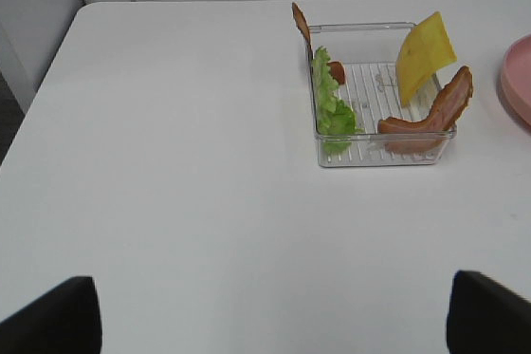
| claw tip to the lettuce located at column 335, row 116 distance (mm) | 376 |
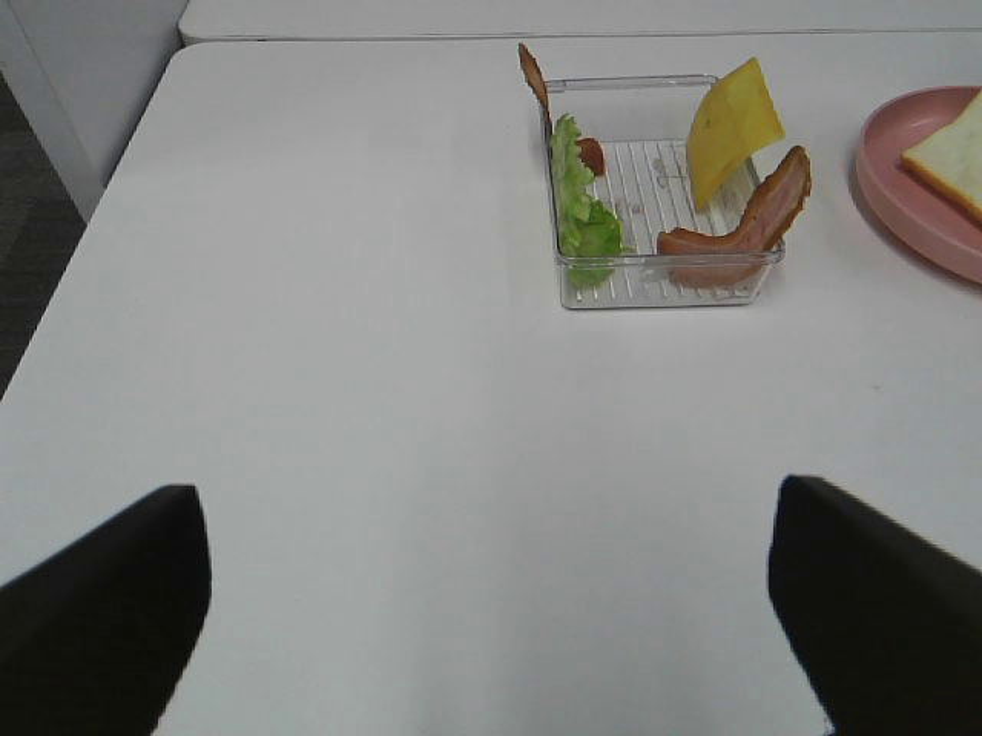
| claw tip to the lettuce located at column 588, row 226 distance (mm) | 376 |
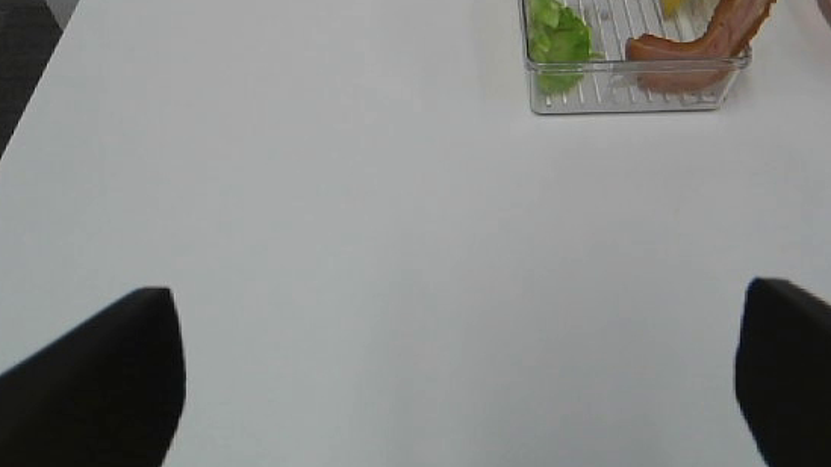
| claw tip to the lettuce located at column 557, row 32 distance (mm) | 376 |
